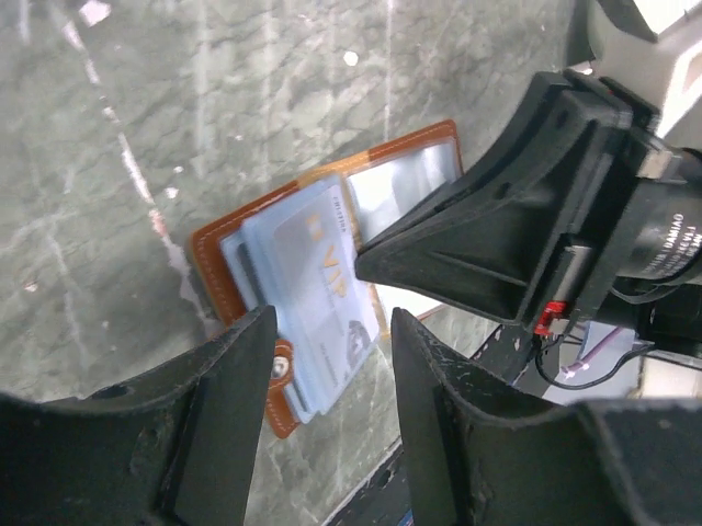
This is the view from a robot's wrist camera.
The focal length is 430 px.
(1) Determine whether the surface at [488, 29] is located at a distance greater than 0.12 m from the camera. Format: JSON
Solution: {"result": true}
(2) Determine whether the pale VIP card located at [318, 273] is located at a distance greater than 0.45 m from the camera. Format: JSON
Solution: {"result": false}
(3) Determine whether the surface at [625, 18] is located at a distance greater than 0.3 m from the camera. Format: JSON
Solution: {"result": false}
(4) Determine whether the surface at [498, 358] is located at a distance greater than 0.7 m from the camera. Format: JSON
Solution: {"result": false}
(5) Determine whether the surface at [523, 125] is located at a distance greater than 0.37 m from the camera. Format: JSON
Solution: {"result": false}
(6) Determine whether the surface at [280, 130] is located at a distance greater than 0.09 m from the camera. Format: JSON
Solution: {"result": true}
